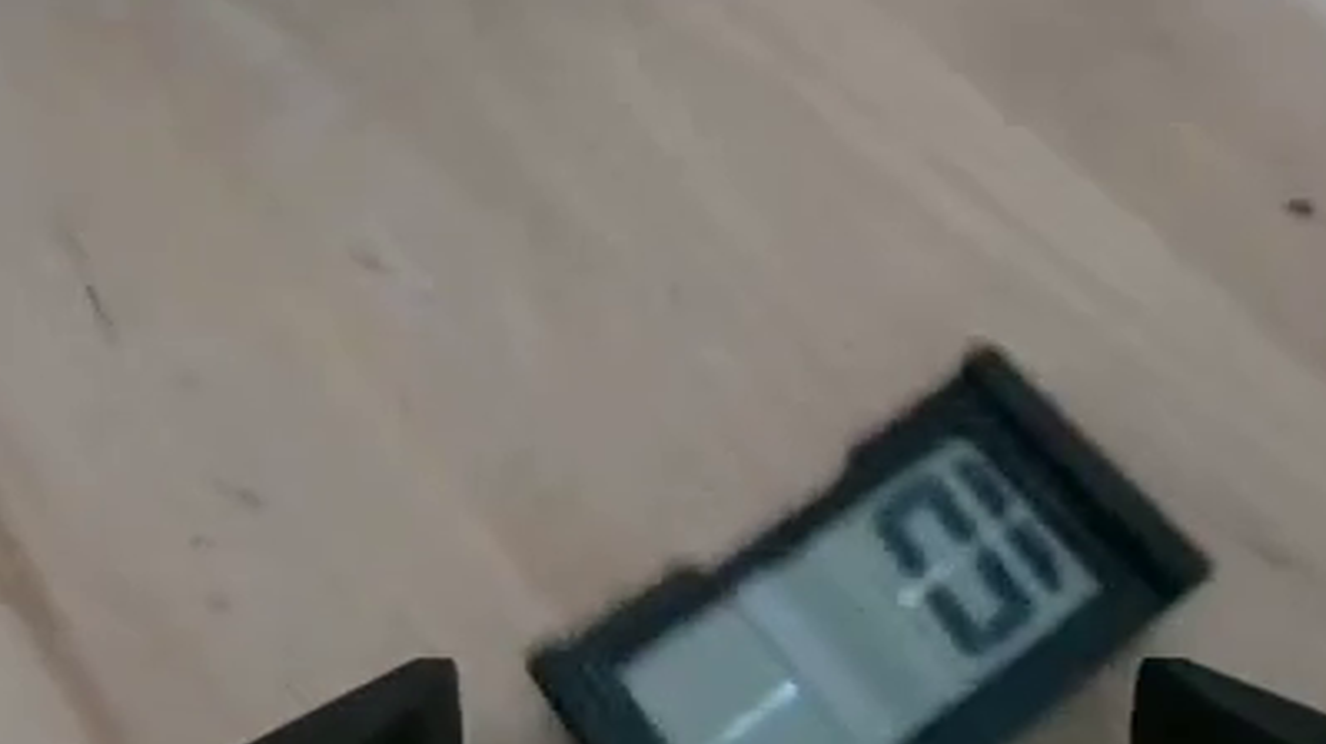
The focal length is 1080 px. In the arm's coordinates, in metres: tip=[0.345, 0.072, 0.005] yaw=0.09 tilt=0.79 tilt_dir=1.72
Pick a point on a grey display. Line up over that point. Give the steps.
Grey display: pixel (869, 632)
Going straight down, the gripper lands at: (793, 698)
Gap right in the image ≈ 0.008 m
Gap up in the image ≈ 0.007 m
Image right, in the arm's axes = (cos(yaw), sin(yaw)) = (cos(0.09), sin(0.09)) = (0.996, 0.090)
Image up, in the arm's axes = (-sin(yaw), cos(yaw)) = (-0.090, 0.996)
Move = gap right × image right + gap up × image up = 0.008 × (0.996, 0.090) + 0.007 × (-0.090, 0.996) = (0.007, 0.008) m
Target = tip + move = (0.345, 0.072) + (0.007, 0.008) = (0.352, 0.080) m
Length of the move = √(0.007² + 0.008²) = 0.011 m
Lined up before the move (within 0.02 m)? 0.011 < 0.02, so yes
